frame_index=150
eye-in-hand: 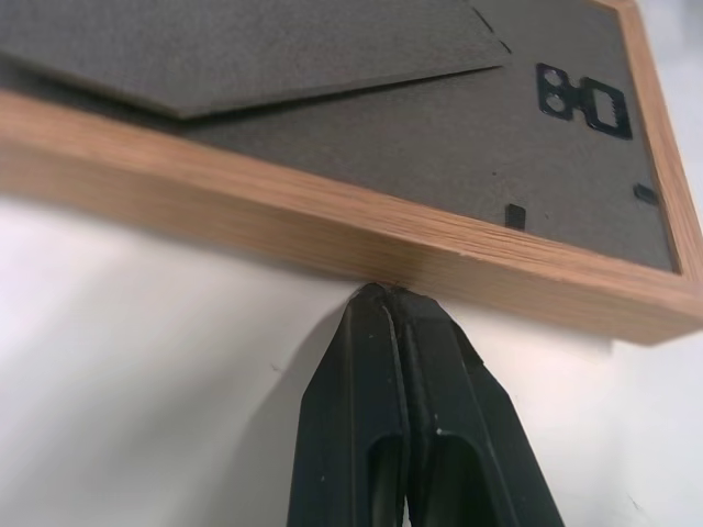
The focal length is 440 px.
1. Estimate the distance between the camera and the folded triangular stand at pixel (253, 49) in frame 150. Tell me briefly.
Roughly 3.4 in.
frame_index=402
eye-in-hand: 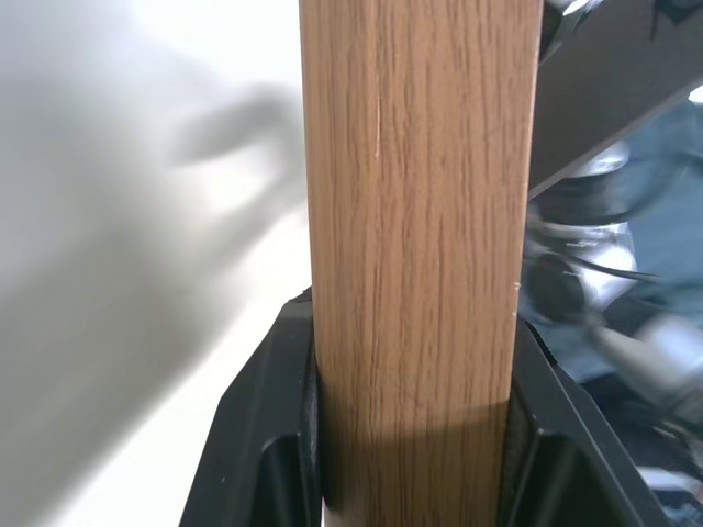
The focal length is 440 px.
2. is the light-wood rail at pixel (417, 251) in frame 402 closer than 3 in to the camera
yes
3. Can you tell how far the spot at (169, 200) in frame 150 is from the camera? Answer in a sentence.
It's about 3.0 in away.
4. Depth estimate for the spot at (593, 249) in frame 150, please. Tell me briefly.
Roughly 3.6 in from the viewpoint.
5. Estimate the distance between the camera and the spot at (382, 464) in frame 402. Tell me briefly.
Approximately 2.4 in.
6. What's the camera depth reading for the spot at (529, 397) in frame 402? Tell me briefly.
Estimated at 2.4 in.
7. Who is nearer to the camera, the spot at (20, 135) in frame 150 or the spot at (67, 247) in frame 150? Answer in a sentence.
The nearer one is the spot at (20, 135) in frame 150.
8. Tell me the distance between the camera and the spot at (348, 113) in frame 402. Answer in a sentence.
The spot at (348, 113) in frame 402 sits about 2.2 in away.
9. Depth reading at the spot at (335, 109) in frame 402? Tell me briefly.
Roughly 2.2 in from the viewpoint.
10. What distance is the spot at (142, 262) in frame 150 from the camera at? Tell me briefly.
Depth: 3.6 in.
